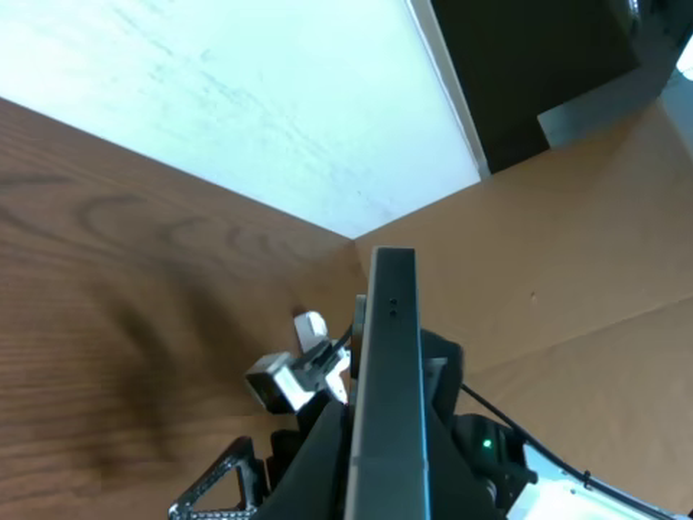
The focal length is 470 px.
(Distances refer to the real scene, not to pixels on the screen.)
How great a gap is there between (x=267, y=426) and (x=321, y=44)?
460 millimetres

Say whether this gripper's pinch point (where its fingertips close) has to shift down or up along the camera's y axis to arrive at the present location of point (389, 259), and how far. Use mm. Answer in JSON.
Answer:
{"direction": "up", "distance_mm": 34}

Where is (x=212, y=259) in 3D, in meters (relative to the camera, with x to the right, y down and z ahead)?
(-0.177, -0.001, 0.642)

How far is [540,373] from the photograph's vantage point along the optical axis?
98.3cm

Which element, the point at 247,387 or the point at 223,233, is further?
the point at 223,233

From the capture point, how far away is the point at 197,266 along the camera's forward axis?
0.607 metres

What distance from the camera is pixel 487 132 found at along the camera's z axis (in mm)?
1015

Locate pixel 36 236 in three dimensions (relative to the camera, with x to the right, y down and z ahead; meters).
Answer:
(-0.266, -0.021, 0.422)

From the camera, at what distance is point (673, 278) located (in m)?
0.888

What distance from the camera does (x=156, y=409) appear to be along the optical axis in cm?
45.9

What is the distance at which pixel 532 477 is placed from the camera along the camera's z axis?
359 mm

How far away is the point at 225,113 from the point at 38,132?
0.191 metres

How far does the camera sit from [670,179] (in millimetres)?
904

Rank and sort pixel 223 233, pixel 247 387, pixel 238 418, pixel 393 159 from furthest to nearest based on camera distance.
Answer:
1. pixel 393 159
2. pixel 223 233
3. pixel 247 387
4. pixel 238 418

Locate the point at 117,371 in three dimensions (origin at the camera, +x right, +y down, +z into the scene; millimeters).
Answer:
(-206, 101, 438)

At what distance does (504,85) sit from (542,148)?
23.3 cm

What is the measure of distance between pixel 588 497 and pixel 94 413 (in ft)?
1.345

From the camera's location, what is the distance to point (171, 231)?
0.589 m

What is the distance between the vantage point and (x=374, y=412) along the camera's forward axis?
0.253 feet

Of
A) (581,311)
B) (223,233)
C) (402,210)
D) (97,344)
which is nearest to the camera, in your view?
(97,344)

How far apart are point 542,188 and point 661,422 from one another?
1.754 feet

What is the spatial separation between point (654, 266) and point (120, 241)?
0.950m

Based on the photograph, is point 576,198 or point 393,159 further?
point 576,198

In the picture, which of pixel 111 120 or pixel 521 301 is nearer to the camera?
pixel 111 120

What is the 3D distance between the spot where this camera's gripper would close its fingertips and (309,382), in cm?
27.6

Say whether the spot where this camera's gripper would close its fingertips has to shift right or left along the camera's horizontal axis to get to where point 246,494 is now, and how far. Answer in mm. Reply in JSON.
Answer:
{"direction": "left", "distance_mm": 87}

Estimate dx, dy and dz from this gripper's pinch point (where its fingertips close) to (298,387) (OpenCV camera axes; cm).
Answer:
(-4.2, 6.2, 26.0)
